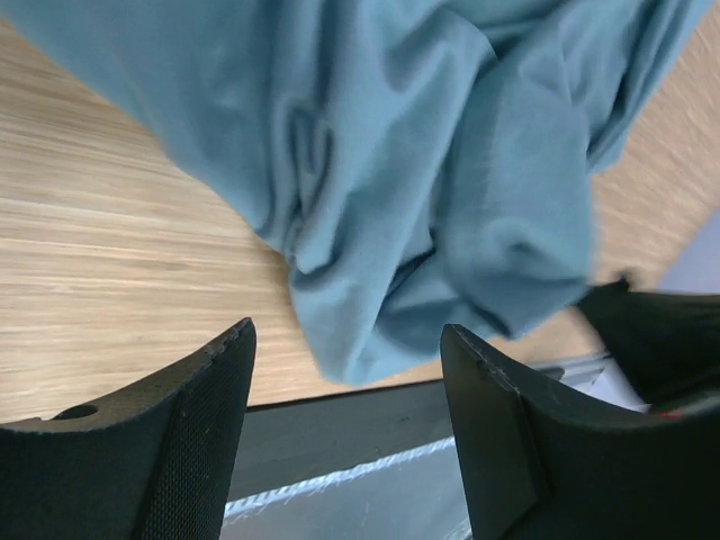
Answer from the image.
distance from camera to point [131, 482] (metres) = 0.064
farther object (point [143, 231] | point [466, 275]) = point [466, 275]
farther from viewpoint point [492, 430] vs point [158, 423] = point [492, 430]
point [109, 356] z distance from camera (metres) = 0.230
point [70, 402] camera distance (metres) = 0.233
